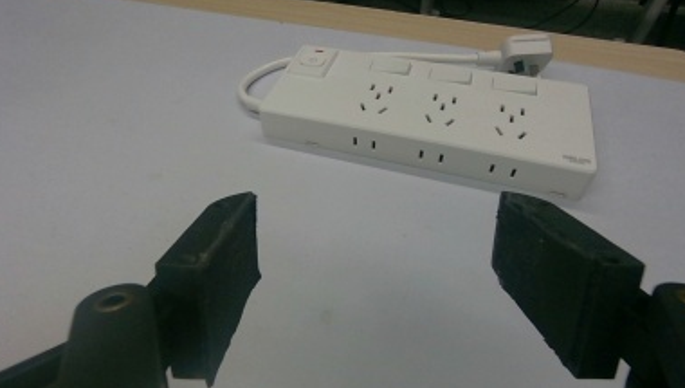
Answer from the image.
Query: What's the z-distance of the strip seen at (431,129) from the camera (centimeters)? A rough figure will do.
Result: ~25 cm.
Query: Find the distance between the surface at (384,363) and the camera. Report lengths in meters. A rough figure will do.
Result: ~0.18 m.
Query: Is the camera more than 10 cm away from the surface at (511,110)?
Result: Yes.
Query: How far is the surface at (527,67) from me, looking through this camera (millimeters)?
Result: ~298 mm.
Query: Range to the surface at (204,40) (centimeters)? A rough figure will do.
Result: ~38 cm.
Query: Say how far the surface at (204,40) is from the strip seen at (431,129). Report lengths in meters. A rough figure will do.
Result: ~0.26 m.
